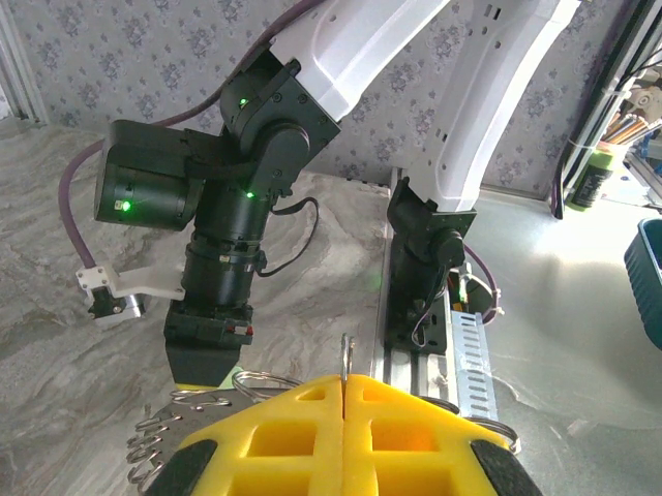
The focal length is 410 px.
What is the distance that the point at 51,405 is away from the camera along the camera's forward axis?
0.355m

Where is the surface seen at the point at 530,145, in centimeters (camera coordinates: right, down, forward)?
(33.8, -18.1, 70.3)

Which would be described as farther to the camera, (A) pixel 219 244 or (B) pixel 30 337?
(B) pixel 30 337

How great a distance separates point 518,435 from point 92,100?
2.927 feet

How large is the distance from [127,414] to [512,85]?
43.6 cm

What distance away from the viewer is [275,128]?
0.859 ft

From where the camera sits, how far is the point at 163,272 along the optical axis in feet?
1.059

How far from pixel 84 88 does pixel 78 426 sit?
2.216 ft

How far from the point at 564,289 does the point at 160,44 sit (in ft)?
2.483

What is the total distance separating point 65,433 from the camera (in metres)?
0.339

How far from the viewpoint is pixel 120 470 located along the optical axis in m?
0.323

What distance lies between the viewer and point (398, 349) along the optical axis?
0.450 meters

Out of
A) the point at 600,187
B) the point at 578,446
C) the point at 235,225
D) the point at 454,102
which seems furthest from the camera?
the point at 600,187

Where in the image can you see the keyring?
(261, 383)

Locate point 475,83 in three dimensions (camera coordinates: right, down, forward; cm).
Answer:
(11.8, -14.0, 34.1)

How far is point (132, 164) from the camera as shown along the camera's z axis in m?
0.257

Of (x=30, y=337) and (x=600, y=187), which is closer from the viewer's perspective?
(x=30, y=337)

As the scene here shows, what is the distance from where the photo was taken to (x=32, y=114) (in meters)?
0.796
